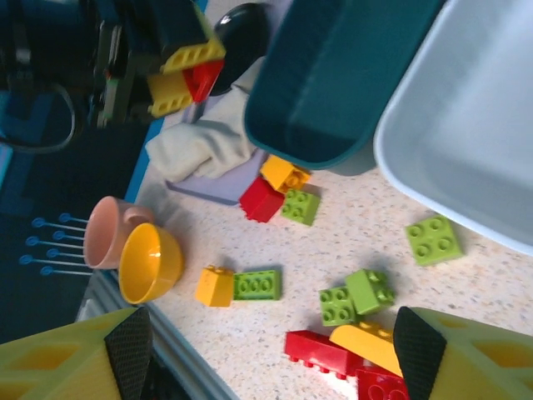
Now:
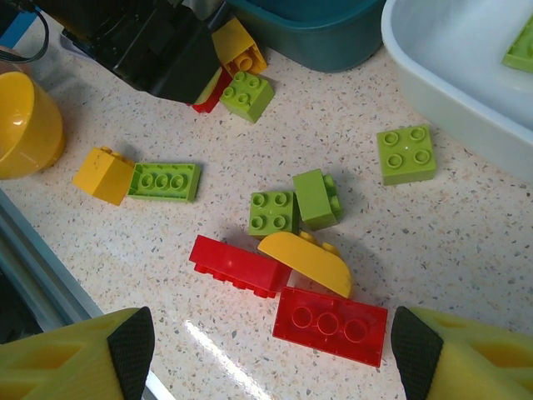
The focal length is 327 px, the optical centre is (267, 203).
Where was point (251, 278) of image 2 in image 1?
[330, 364]
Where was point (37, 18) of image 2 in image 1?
[149, 165]
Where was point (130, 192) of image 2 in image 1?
[234, 298]
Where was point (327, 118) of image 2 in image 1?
[366, 213]
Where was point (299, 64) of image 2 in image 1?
[334, 169]
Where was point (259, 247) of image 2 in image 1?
[331, 339]
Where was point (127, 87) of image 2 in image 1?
[215, 209]
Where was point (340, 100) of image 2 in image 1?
[372, 195]
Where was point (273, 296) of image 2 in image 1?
[352, 376]
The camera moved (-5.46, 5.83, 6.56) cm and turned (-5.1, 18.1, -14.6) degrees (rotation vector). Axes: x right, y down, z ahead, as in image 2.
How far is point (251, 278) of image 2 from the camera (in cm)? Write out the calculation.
Same point in image 1: (330, 364)
Lens distortion: small
With the camera's turn undone = (330, 364) rotated by (5.1, -18.1, 14.6) degrees = (189, 328)
Parallax in x = 189 - 251 = -62 px
Pixels from centre = 189 - 267 = -78 px
Depth = (focal length · move right - pixels from centre · move ahead) / parallax = (327 · (-5.46) - (-78) · 6.56) / (-62) = (-1785.42 - (-511.68)) / (-62) = -1273.74 / (-62) = 20.5 cm
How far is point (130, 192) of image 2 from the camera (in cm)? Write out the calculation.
Same point in image 1: (234, 298)
Lens distortion: small
With the camera's turn undone = (234, 298) rotated by (5.1, -18.1, 14.6) degrees = (103, 249)
Parallax in y = 249 - 192 = 57 px
Pixels from centre = 249 - 203 = 46 px
Depth = (focal length · move down - pixels from centre · move ahead) / parallax = (327 · 5.83 - 46 · 6.56) / 57 = (1906.41 - 301.76) / 57 = 1604.65 / 57 = 28.2 cm
